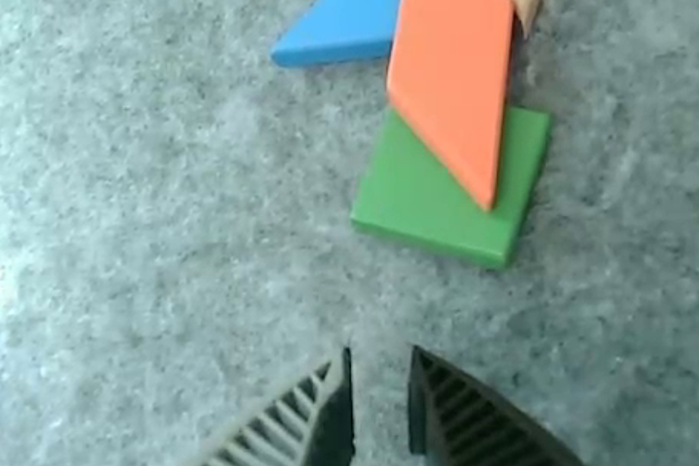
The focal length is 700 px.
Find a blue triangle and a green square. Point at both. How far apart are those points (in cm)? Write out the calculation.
Blue triangle: pixel (350, 23), depth ≈ 15.0 cm
Green square: pixel (411, 200), depth ≈ 13.9 cm
Offset in the image plane ≈ 4.1 cm
Depth offset = 15.0 - 13.9 = 1.1 cm
Distance = √(offset in the image plane² + depth offset²) = √(4.1² + 1.1²) = 4.2 cm
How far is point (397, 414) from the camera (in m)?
0.14
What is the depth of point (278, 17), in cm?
15.4
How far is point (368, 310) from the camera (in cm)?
14.1
